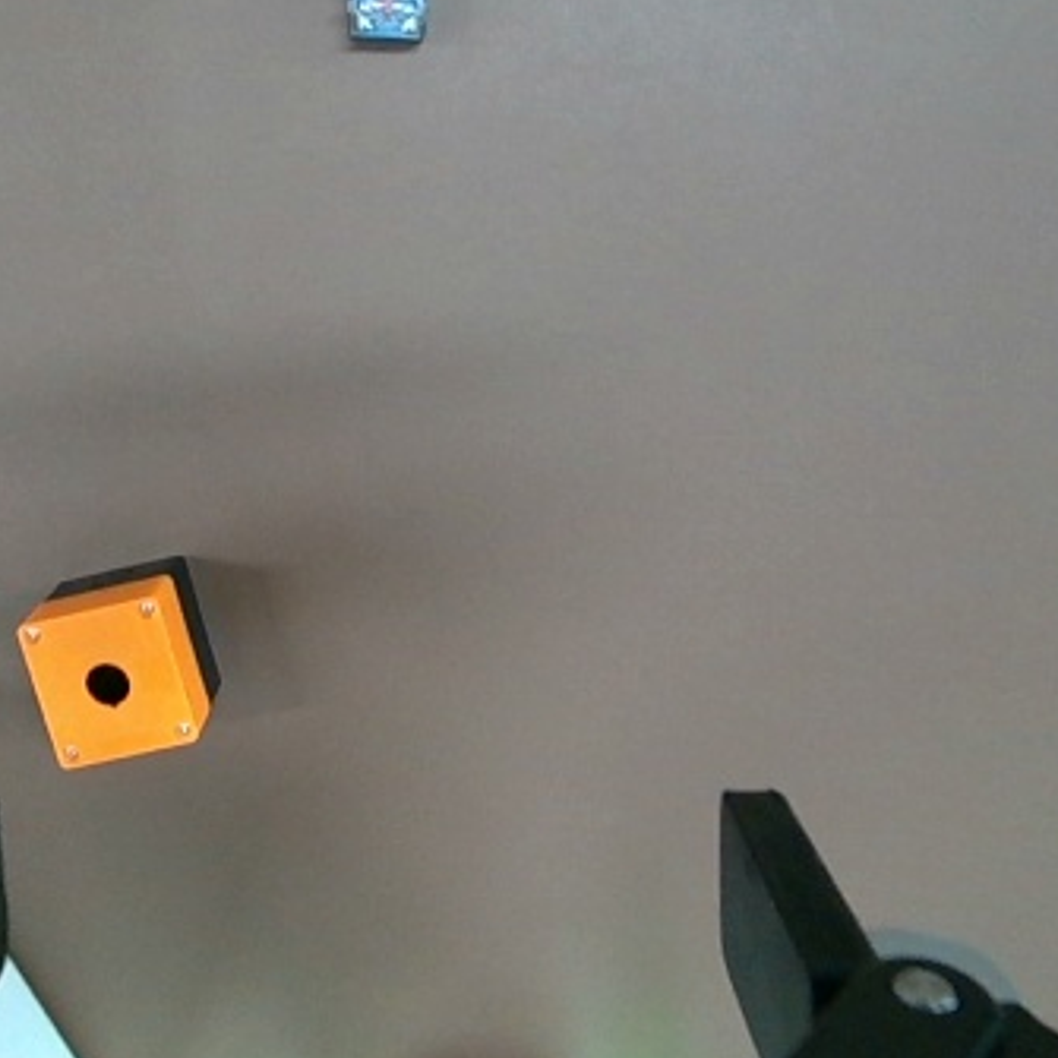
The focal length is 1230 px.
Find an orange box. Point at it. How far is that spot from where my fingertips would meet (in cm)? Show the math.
Where the fingertips would meet: at (362, 816), depth ≈ 16.4 cm
Orange box: at (115, 649), depth ≈ 59.4 cm
Forward = object depth − fingertip depth = 59.4 − 16.4 = 43.0 cm
Right of the fingertips ≈ -14.9 cm
Down from the fingertips ≈ 7.6 cm
Distance = √(forward² + right² + down²) = √(43.0² + (-14.9)² + 7.6²) = 46.1 cm
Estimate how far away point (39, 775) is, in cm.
67.4
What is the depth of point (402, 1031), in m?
0.701
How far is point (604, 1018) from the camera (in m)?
0.697
